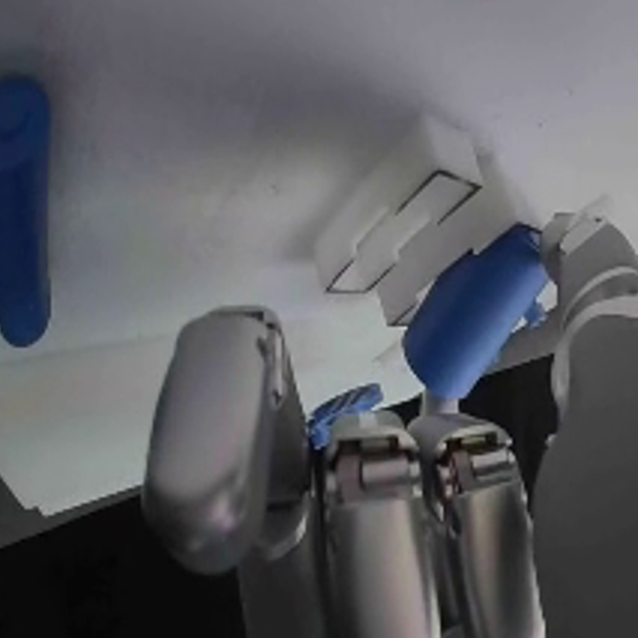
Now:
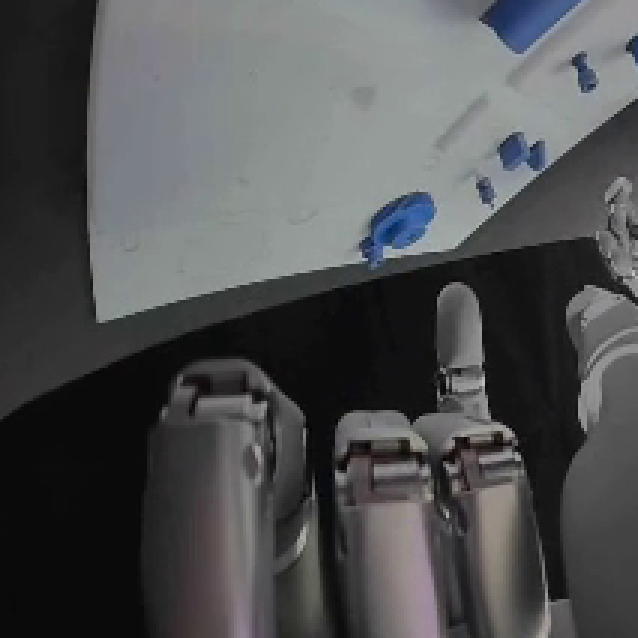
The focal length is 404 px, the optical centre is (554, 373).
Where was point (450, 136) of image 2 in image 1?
[388, 355]
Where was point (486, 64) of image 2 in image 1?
hidden
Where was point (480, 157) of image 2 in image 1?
hidden
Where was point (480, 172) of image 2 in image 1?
hidden
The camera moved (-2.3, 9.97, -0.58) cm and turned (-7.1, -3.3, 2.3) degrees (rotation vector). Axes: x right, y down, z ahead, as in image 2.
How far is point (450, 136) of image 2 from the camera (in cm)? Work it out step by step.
Same point in image 1: (388, 355)
Lens distortion: too large to triangulate
Depth by eye ~ 26.8 cm
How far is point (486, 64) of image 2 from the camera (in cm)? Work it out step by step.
Same point in image 1: hidden, so can't triangulate
Depth by eye ~ 21.6 cm
